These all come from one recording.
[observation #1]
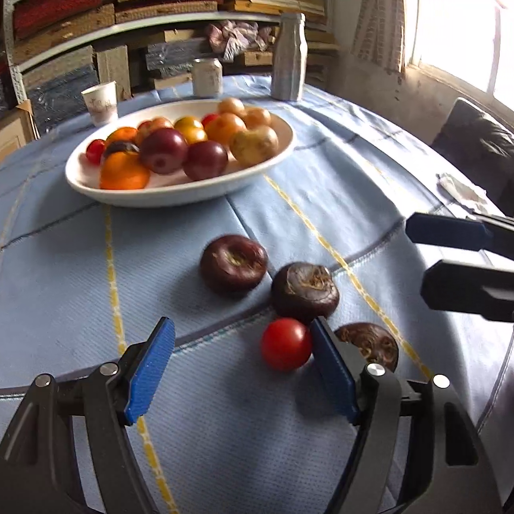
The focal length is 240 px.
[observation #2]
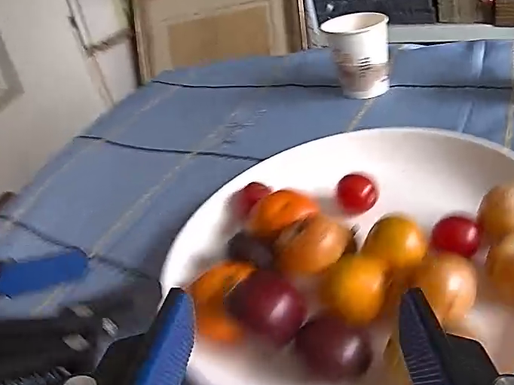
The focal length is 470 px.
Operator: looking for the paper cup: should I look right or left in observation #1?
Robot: left
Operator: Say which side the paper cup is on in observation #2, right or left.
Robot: right
